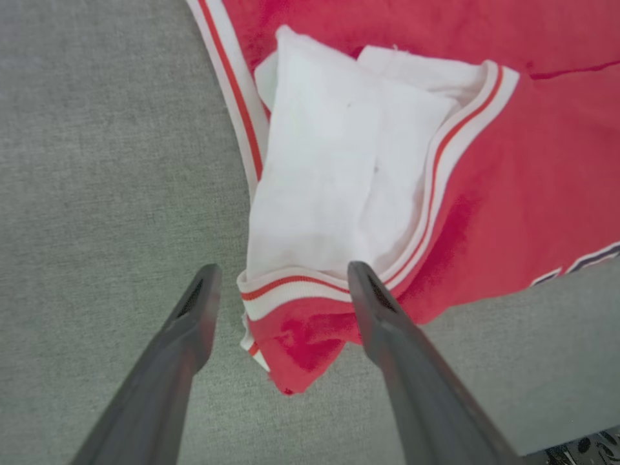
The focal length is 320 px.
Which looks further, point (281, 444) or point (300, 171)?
point (281, 444)

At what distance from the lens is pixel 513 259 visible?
17.5 cm

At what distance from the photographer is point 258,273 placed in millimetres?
136

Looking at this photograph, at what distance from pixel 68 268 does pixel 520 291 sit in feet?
0.791

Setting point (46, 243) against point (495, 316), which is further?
point (495, 316)

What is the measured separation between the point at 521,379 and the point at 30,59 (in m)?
0.310

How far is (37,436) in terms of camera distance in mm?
150

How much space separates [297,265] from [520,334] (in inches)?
5.70

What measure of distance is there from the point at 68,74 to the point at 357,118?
134 mm

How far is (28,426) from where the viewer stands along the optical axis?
149mm

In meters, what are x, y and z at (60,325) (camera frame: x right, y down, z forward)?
(-0.123, 0.046, 0.148)

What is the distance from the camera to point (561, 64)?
0.173 metres

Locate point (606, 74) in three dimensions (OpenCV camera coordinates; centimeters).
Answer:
(16.1, -8.6, 17.3)

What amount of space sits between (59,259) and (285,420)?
0.463 ft

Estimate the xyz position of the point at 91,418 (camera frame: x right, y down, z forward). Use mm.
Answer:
(-110, 95, 153)

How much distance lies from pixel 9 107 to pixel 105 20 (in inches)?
2.38

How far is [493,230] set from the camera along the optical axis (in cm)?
16.8

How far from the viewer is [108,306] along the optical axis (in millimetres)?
149

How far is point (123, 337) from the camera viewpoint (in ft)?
0.496

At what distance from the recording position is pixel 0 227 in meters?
0.140
